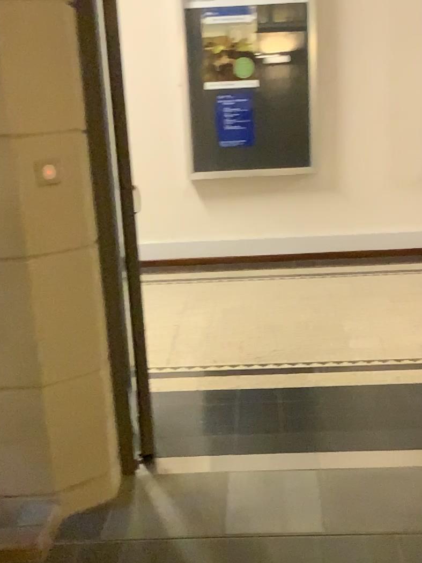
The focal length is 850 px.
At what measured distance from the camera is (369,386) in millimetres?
4082

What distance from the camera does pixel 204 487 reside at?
123 inches

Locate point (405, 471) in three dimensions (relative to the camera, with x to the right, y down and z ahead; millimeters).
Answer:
(734, 719, 3171)

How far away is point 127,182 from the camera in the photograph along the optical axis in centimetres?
316

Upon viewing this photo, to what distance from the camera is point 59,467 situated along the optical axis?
116 inches

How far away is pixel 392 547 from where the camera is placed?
2651 millimetres

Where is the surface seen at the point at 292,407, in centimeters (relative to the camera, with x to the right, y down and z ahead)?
(38, 58, 390)

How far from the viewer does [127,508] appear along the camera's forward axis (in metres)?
3.02

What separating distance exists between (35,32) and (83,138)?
354mm

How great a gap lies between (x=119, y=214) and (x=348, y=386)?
1586 mm

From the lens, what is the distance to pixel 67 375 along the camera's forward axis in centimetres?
294

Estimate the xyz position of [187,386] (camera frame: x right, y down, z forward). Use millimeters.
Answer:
(-114, 523, 4200)

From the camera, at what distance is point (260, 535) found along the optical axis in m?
2.78

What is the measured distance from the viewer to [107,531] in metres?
2.85
